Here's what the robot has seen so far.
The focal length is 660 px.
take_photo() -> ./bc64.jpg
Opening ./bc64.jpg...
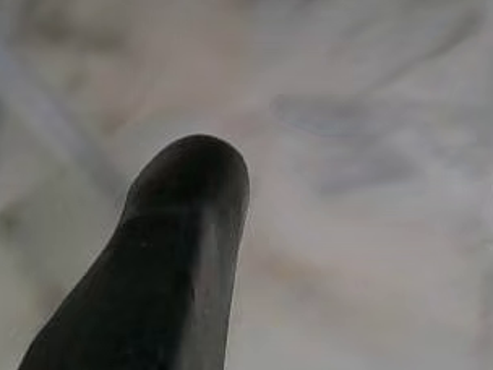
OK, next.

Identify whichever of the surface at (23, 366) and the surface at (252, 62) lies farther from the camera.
The surface at (252, 62).
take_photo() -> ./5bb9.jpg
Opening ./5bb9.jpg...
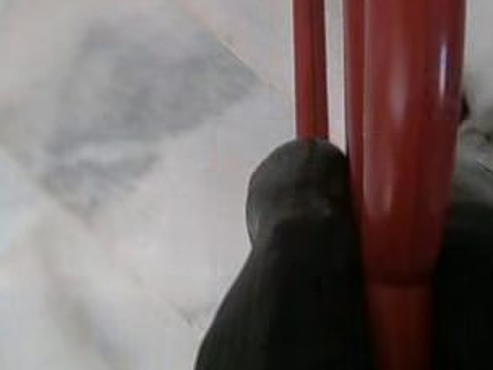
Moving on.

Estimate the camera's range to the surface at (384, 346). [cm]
6.1 centimeters.
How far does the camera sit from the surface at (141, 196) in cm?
68.1 centimeters.
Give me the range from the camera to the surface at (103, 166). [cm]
68.5 centimeters.
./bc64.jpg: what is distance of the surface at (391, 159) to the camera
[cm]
75.6 centimeters.
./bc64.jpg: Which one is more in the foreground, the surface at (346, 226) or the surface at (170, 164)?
The surface at (170, 164).
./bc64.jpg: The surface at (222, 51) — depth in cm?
82.9 centimeters.
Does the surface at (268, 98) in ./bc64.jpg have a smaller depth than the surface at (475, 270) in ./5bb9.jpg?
No.
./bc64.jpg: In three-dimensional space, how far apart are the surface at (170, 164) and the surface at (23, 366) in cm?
3.6 centimeters.
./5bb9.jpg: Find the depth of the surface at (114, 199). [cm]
68.9 centimeters.
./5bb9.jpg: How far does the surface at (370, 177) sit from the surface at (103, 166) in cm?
64.3 centimeters.
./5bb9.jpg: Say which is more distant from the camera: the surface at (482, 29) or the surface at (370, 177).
The surface at (482, 29).
